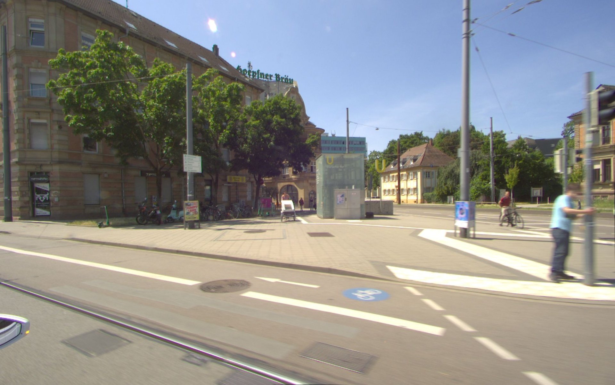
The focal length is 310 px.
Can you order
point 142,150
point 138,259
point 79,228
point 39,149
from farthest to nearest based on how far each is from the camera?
point 39,149 → point 142,150 → point 79,228 → point 138,259

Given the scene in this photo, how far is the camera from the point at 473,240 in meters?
10.7

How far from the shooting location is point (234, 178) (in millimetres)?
37833

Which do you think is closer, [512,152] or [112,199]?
[112,199]

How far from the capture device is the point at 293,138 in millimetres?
29672

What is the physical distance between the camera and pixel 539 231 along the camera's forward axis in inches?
561

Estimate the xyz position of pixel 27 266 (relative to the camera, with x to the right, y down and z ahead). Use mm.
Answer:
(-6543, 1531, 7343)

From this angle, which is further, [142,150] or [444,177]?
[444,177]

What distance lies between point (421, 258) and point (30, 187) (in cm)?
2715

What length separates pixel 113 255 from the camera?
8850 mm

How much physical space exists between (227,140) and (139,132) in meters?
8.55

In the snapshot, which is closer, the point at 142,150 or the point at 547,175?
the point at 142,150

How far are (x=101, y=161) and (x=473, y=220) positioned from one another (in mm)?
26846

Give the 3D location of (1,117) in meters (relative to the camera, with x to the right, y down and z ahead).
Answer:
(-23.59, -5.96, 24.23)

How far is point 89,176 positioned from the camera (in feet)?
81.6

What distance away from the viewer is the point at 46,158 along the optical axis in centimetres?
2271

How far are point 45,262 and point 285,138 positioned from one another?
23415 mm

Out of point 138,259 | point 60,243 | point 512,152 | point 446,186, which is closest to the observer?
point 138,259

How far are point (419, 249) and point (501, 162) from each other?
4820 centimetres

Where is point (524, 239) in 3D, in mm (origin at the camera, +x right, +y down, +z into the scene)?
(7676, 1389, 11153)

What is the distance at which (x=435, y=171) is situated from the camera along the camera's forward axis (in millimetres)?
65192

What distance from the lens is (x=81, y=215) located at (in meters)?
24.0

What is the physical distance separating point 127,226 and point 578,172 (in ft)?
128
